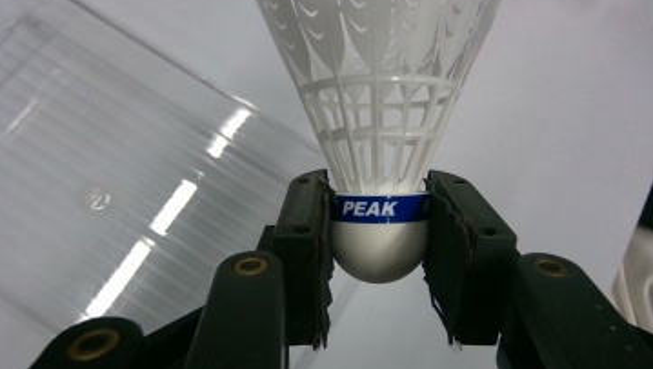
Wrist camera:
Locate the white plastic shuttlecock and estimate the distance from the camera (inches). If something is missing from the image, reply 'none'.
[382, 109], 3 in

Distance of pixel [552, 229] from the lens? Roughly is fine. Tell me briefly.
Its depth is about 10 in.

